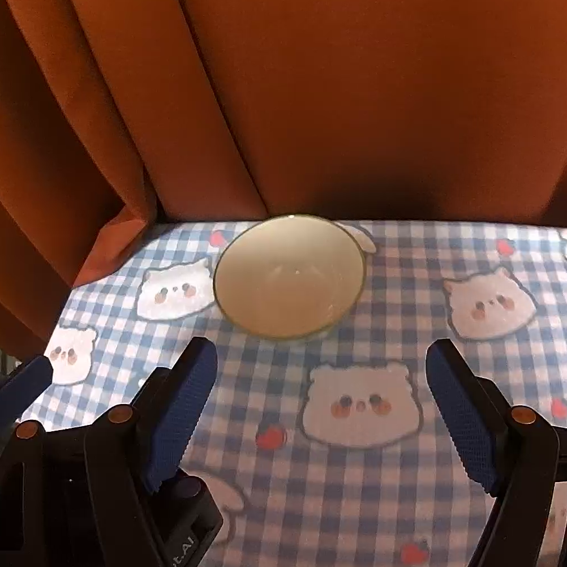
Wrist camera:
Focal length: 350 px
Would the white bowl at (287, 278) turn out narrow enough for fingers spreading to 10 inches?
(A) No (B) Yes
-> B
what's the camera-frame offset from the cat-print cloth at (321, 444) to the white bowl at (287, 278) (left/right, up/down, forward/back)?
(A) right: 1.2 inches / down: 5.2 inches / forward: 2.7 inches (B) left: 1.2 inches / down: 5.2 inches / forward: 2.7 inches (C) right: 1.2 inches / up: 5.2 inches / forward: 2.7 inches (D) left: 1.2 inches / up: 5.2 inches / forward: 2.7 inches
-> D
